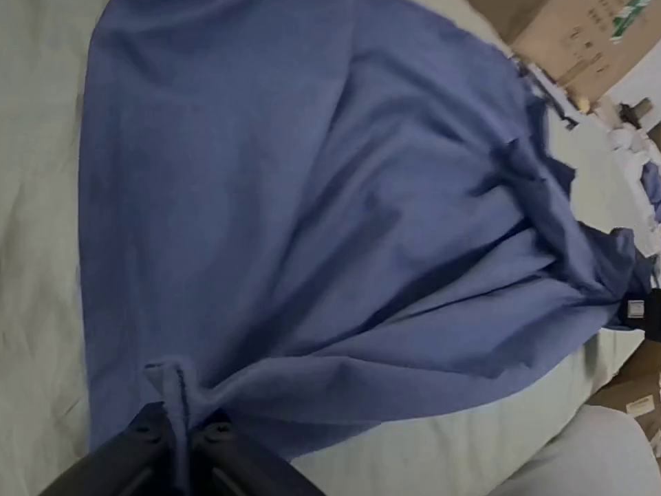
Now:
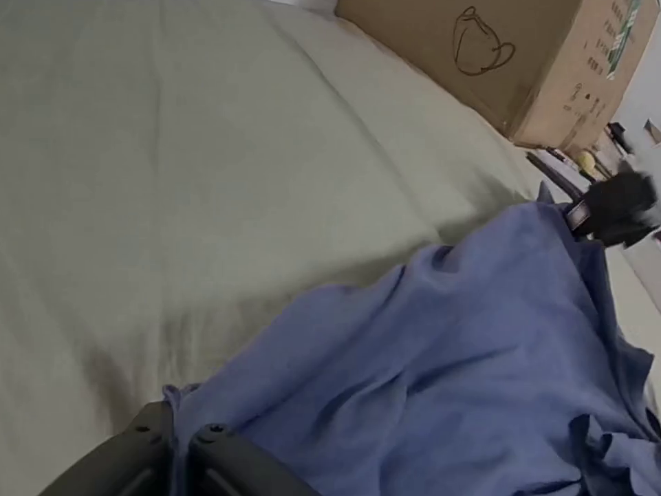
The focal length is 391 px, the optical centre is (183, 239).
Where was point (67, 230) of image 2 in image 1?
out of view
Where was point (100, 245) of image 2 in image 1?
out of view
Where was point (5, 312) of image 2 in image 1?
out of view
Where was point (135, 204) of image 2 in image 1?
out of view
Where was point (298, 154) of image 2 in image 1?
out of view
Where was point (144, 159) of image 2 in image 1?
out of view
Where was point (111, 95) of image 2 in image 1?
out of view
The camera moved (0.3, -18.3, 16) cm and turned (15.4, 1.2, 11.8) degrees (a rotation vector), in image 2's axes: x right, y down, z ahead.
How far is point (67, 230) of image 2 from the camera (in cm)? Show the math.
Same point in image 1: out of view, so can't triangulate
Depth ≈ 22.9 cm
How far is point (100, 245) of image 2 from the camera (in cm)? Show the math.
Same point in image 1: out of view, so can't triangulate
Depth ≈ 22.4 cm
